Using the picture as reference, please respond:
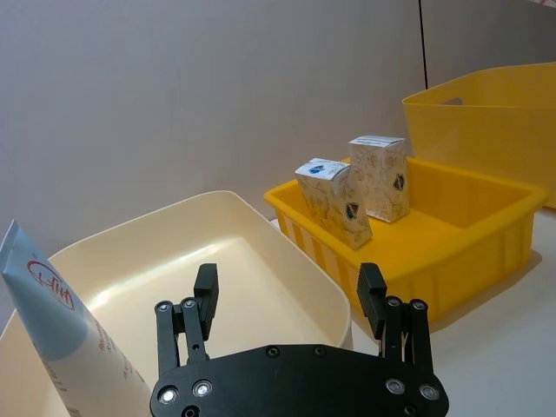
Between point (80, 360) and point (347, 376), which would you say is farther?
point (80, 360)

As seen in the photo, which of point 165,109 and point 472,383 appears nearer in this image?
point 472,383

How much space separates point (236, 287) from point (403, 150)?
0.825ft

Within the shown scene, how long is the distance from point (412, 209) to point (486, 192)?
114mm

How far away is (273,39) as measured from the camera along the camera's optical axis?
0.454 meters

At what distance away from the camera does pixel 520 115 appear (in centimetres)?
34.9

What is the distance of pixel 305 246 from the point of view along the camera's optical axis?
0.373 meters

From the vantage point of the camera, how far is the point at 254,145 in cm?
49.0

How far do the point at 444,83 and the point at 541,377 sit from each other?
1.489 ft

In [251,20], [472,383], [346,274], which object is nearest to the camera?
[472,383]

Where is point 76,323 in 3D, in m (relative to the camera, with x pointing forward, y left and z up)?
(0.193, 0.114, -0.065)

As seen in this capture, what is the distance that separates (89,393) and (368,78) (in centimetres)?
51.9

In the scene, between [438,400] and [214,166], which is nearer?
[438,400]

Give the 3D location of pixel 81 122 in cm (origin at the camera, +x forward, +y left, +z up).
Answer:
(39.7, 23.0, 10.3)

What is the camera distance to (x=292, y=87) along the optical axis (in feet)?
1.590

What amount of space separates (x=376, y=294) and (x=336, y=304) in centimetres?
7.4

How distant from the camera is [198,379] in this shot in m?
0.117

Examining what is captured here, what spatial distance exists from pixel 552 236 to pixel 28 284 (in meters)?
0.428

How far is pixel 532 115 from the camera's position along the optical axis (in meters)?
0.337

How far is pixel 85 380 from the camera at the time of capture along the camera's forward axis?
0.643 feet

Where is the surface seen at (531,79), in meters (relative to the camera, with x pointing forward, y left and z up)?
(0.508, -0.381, 0.196)

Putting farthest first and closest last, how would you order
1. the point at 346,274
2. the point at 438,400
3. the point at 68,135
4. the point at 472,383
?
the point at 68,135 → the point at 346,274 → the point at 472,383 → the point at 438,400

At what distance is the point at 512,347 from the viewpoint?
0.807 ft
